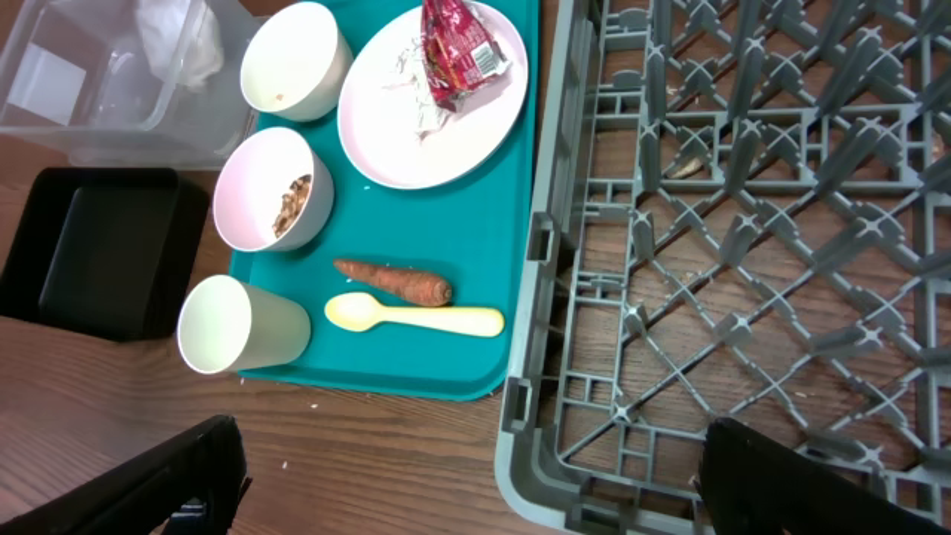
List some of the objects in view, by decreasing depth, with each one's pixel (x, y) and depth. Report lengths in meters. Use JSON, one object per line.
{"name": "clear plastic container", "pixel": [78, 79], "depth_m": 0.629}
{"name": "black square container", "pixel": [107, 253], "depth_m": 0.579}
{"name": "white bowl", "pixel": [296, 66], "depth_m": 0.502}
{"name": "white bowl", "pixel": [250, 186], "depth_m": 0.470}
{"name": "pink plate", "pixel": [376, 134], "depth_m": 0.458}
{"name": "yellow spoon", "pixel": [358, 311], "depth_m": 0.411}
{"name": "red snack wrapper", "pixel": [461, 57], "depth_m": 0.406}
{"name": "teal tray", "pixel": [471, 229], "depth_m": 0.404}
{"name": "carrot", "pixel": [416, 287], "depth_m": 0.383}
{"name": "white cup", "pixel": [226, 323], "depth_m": 0.377}
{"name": "gray plastic dish rack", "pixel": [737, 207], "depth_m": 0.333}

